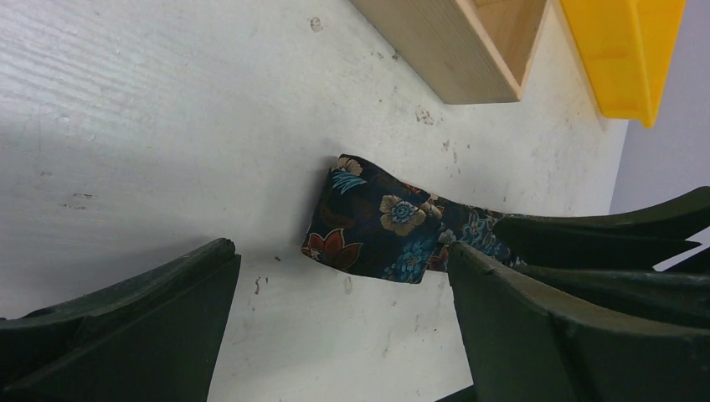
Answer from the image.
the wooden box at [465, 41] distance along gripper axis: 10.5 cm
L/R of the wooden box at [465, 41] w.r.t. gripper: right
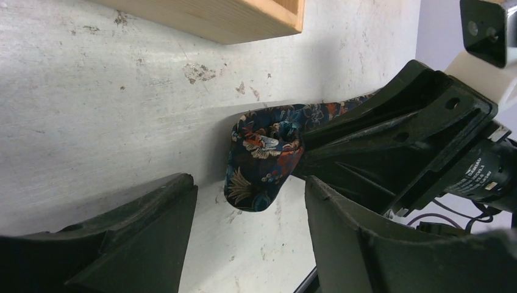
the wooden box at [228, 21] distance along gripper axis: 3.9 cm
